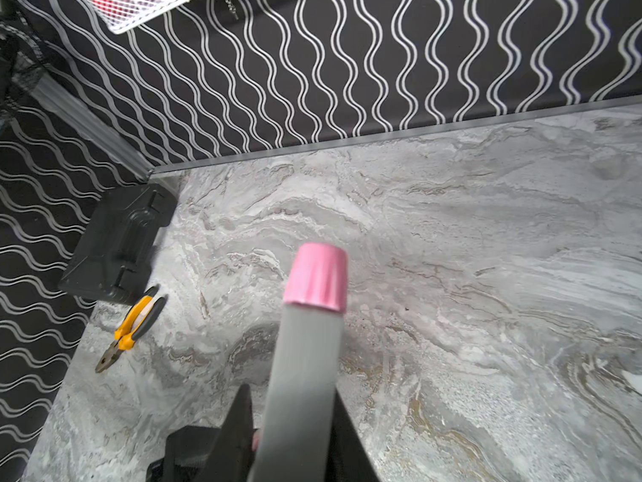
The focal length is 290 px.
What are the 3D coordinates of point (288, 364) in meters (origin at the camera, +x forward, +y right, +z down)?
(0.073, -0.009, 0.029)

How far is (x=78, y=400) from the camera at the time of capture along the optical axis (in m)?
0.475

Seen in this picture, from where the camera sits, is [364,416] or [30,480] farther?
[30,480]

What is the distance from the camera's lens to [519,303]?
0.345 m

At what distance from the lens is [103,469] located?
1.343 feet

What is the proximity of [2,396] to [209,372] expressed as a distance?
42.5cm

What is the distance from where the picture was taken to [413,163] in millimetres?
463

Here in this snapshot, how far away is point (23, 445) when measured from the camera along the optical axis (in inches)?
19.40

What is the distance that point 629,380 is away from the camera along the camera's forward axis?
0.971 ft

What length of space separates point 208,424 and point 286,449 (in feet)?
1.343

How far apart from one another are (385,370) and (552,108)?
0.414 meters

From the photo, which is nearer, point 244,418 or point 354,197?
point 244,418

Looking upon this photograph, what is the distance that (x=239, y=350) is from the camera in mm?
423

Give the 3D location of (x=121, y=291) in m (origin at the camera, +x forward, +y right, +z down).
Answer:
(0.488, -0.369, 0.087)

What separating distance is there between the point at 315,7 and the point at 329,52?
5.9 centimetres

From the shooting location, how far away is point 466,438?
0.309 metres

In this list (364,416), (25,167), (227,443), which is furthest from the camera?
(25,167)

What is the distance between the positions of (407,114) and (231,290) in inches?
16.07

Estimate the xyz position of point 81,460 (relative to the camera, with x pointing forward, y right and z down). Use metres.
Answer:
(0.425, -0.392, 0.336)

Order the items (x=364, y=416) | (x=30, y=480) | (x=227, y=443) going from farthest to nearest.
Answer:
(x=30, y=480)
(x=364, y=416)
(x=227, y=443)

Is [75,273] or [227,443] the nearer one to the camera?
[227,443]

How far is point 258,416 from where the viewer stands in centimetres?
37.7

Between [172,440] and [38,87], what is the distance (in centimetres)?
69.6
